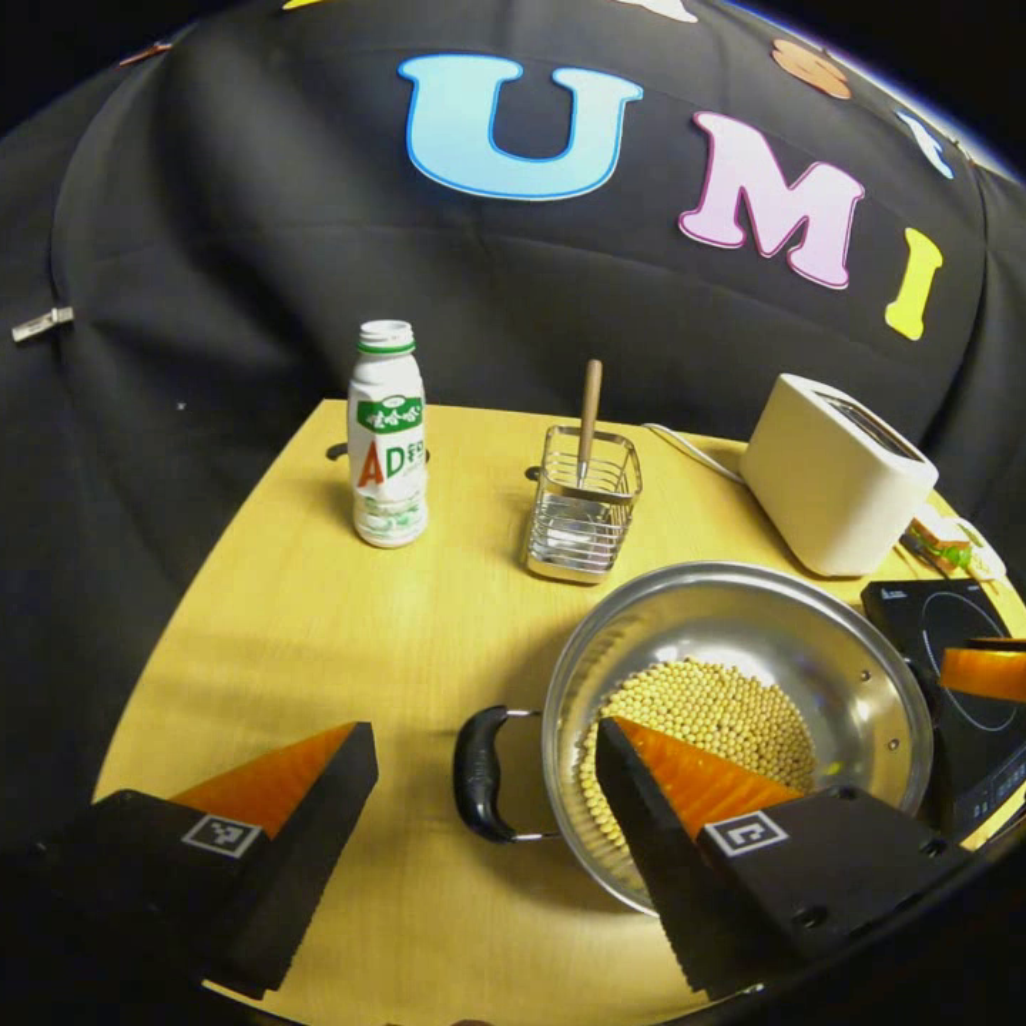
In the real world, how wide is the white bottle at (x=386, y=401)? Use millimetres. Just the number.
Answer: 54
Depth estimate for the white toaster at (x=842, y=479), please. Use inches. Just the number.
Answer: 14.0
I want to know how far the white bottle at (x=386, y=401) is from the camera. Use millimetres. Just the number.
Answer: 295
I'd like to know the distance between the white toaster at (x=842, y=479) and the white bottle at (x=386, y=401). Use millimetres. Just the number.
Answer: 420
